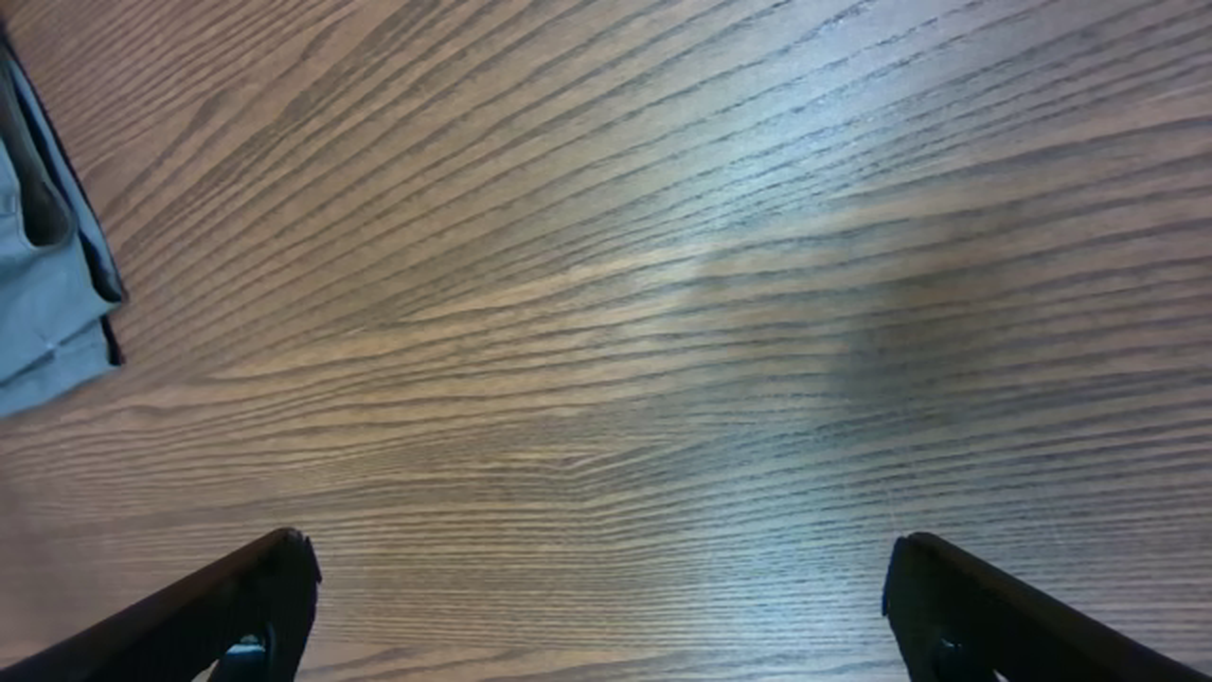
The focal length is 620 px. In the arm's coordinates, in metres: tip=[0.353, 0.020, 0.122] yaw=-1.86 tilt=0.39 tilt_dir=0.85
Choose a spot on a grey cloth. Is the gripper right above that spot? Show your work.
Grey cloth: pixel (61, 287)
Going straight down, the gripper lands at: (736, 344)
Gap right in the picture ≈ -0.381 m
Gap up in the picture ≈ -0.006 m, ignoring height (the point only appears above the landing spot because of the viewpoint)
Picture right, in the arm's axes = (cos(yaw), sin(yaw)) = (cos(-1.86), sin(-1.86)) = (-0.285, -0.958)
Picture up, in the arm's axes = (-sin(yaw), cos(yaw)) = (0.958, -0.285)
Move = gap right * picture right + gap up * picture up = -0.381 * (-0.285, -0.958) + (-0.006) * (0.958, -0.285) = (0.103, 0.367) m
Goal = tip + move = (0.353, 0.020) + (0.103, 0.367) = (0.456, 0.387) m
Distance to move = sqrt(0.103^2 + 0.367^2) = 0.381 m
Lined up (within 0.02 m)? 0.381 >= 0.02, so no
